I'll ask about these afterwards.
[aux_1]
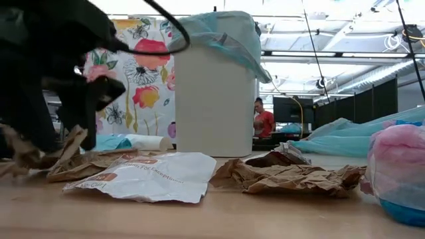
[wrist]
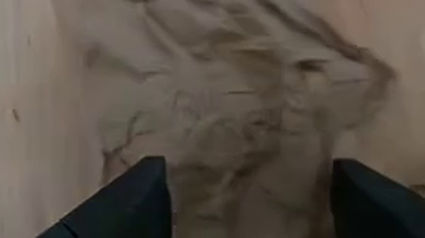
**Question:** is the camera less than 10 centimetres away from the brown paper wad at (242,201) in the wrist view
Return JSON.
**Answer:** {"estimate": false}

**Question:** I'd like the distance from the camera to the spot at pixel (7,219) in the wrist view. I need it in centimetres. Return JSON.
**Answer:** {"estimate_cm": 13}

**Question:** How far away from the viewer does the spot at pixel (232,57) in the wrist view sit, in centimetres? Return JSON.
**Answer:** {"estimate_cm": 13}

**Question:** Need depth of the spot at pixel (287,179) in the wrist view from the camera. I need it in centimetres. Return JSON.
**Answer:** {"estimate_cm": 13}

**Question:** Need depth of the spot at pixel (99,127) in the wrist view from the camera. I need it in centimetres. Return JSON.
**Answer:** {"estimate_cm": 13}

